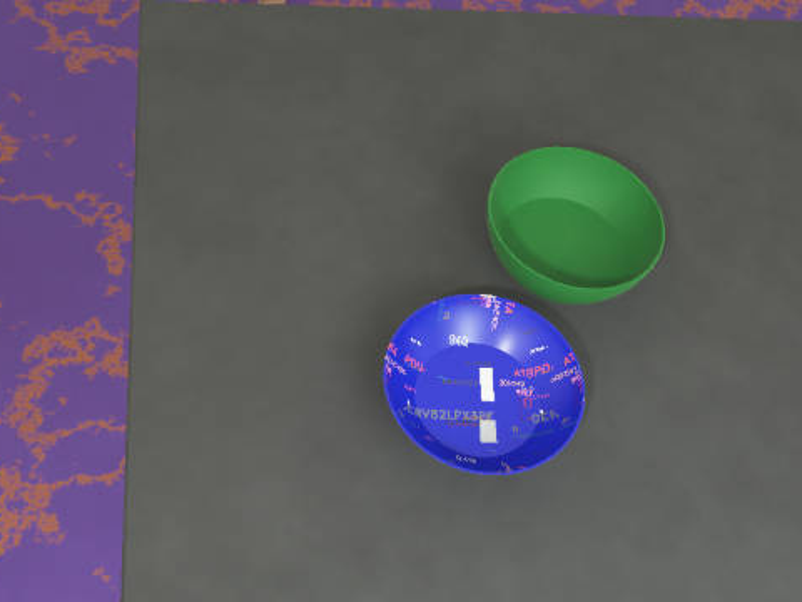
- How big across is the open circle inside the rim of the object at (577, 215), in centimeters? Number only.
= 11.7
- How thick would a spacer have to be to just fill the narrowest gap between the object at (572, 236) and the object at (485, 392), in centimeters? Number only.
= 1.7
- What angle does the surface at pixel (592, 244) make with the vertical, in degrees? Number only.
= 90
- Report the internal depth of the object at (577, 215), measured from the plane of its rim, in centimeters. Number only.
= 3.7
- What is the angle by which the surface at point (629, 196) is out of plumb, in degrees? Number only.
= 17
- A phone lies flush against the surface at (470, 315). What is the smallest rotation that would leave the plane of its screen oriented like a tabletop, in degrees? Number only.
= 49
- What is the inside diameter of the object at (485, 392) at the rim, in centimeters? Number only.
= 11.9
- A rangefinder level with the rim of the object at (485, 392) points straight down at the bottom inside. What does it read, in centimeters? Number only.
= 2.4
